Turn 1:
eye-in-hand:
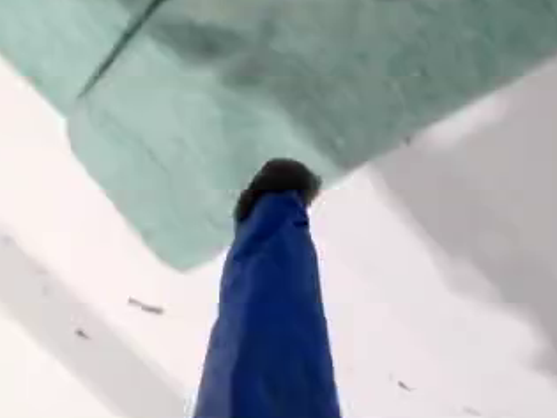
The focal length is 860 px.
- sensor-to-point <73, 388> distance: 300 millimetres
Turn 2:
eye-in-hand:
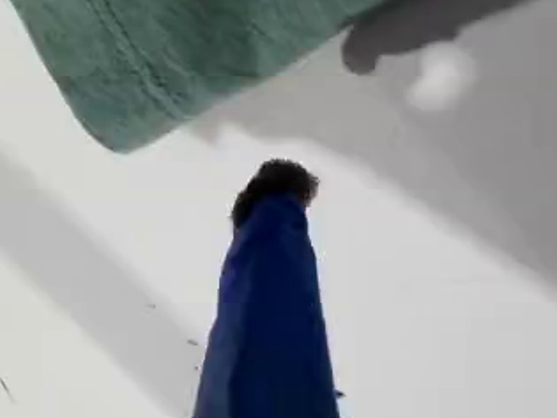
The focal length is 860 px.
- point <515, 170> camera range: 154 millimetres
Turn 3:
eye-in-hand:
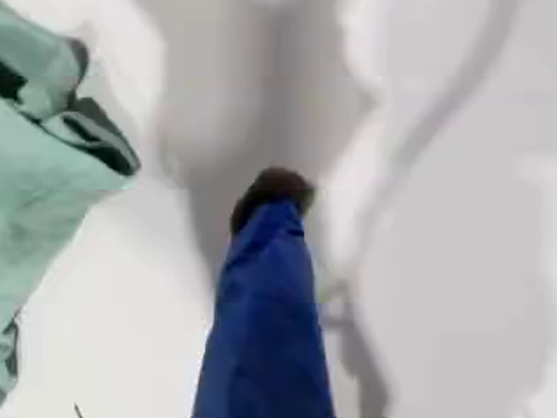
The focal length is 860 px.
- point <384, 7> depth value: 313 millimetres
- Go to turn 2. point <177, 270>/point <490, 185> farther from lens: point <177, 270>
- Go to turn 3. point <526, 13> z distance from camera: 300 millimetres
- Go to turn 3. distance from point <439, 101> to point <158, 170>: 115 millimetres
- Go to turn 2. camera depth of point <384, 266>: 177 millimetres
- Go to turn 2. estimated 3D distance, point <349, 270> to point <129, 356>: 76 millimetres
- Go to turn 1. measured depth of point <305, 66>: 191 millimetres
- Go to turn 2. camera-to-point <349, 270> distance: 181 millimetres
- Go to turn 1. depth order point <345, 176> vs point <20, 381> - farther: point <20, 381>
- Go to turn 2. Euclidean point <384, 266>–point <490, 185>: 30 millimetres
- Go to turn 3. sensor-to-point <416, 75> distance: 317 millimetres
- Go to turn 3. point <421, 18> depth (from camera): 313 millimetres
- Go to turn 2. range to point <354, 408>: 204 millimetres
